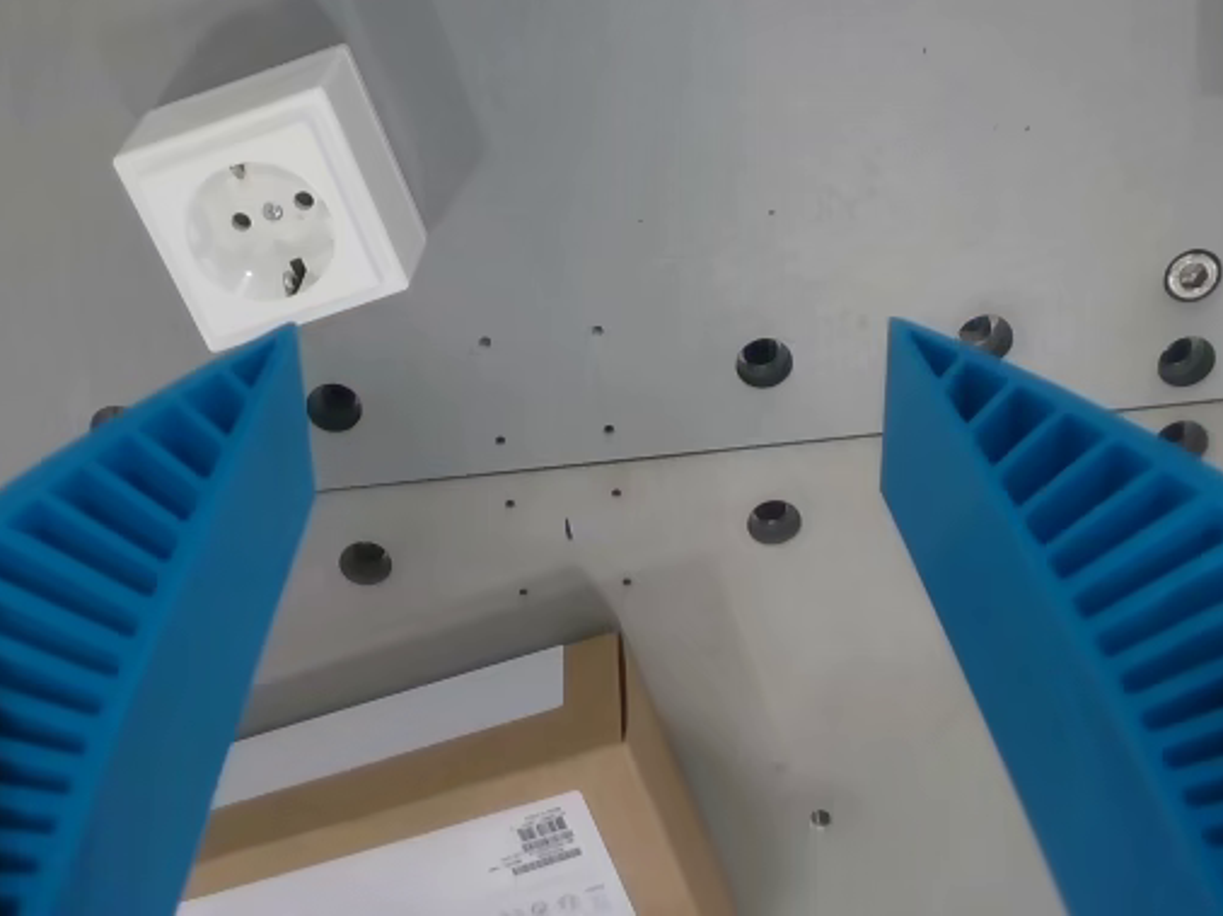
Could you tell me the width of the white socket near x=262, y=180? I need it in metres. Number only. 0.070
What's the camera depth reading for the cardboard box near x=516, y=789? I need it in metres. Number only. 0.462
